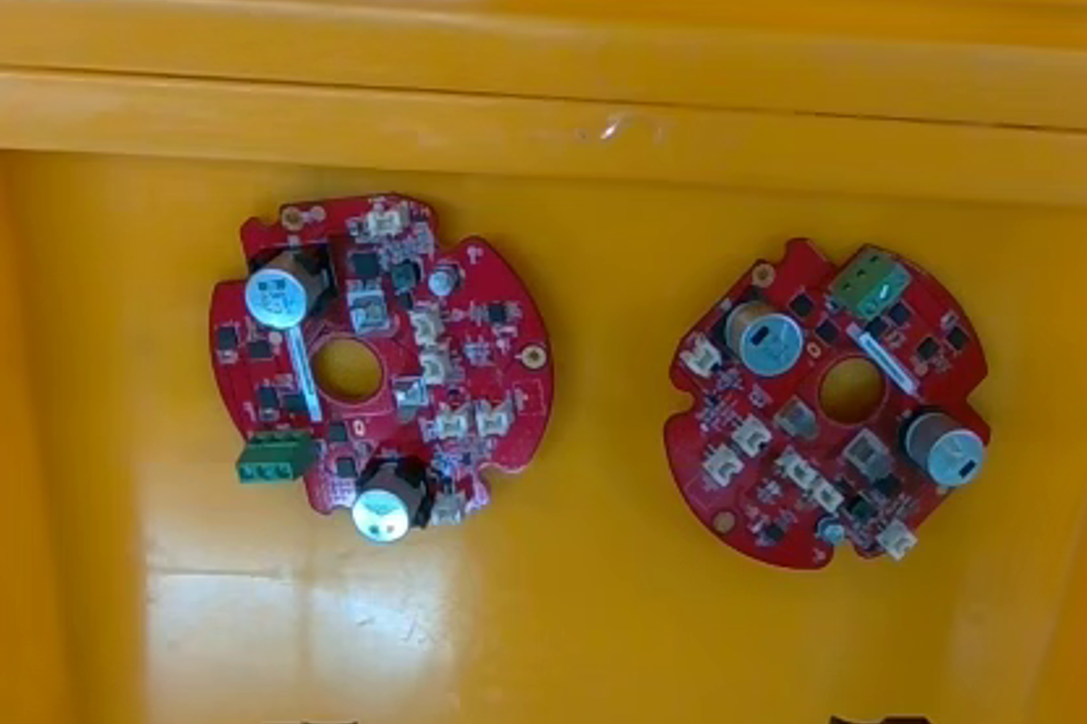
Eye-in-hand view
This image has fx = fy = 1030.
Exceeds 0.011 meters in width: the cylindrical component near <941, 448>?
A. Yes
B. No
A.
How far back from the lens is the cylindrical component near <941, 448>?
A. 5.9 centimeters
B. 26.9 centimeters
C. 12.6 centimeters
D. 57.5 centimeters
B.
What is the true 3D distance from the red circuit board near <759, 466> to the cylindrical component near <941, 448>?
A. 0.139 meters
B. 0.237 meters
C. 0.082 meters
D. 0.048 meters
D.
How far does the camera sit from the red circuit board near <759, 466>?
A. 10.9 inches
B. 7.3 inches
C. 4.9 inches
A.
